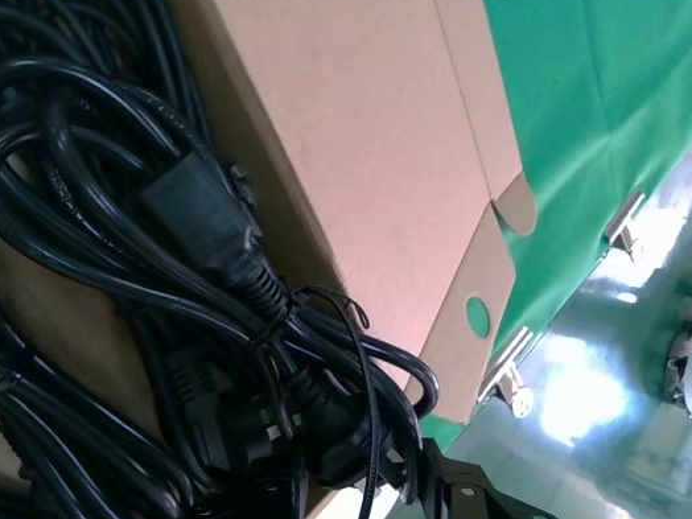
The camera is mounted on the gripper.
Query: Would you say the point at (666, 448) or the point at (351, 391) is farther from the camera?
Result: The point at (666, 448)
Query: Estimate the distance from the camera to the point at (445, 229).
Result: Approx. 29.4 cm
Query: The point at (184, 46) vs the point at (468, 414), which is nearer the lens?
Result: The point at (184, 46)
Query: Tell me the distance from the viewpoint to the point at (204, 246).
Result: Approx. 13.5 cm
Query: Find the depth of the point at (4, 478).
Result: Approx. 17.7 cm
Query: How far off is the point at (666, 448) from the point at (351, 391)?
Result: Approx. 406.4 cm
